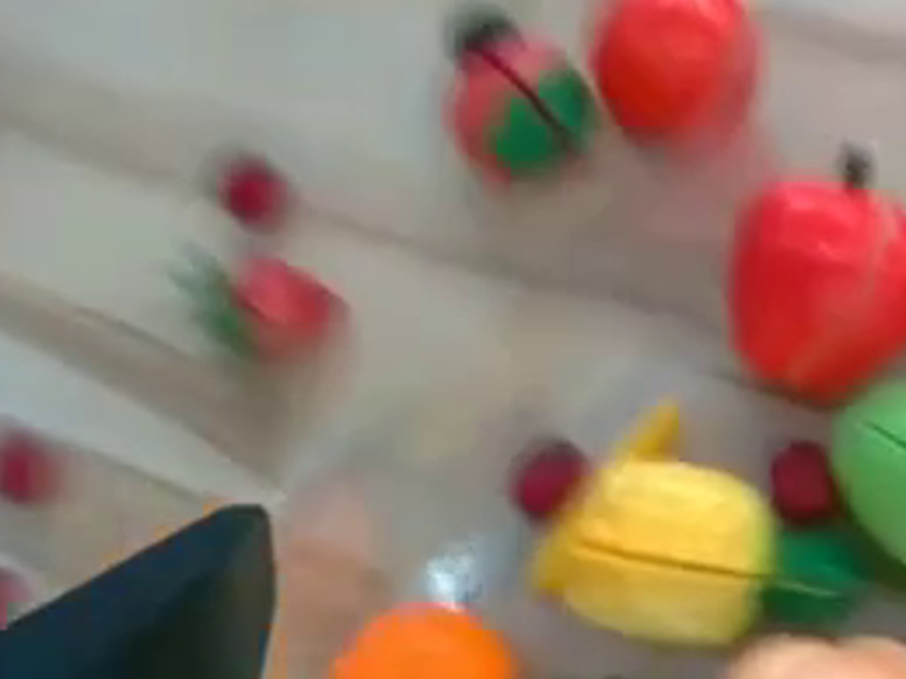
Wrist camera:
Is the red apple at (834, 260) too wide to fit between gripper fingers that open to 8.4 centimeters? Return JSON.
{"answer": false}
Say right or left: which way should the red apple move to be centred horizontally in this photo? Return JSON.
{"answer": "left"}
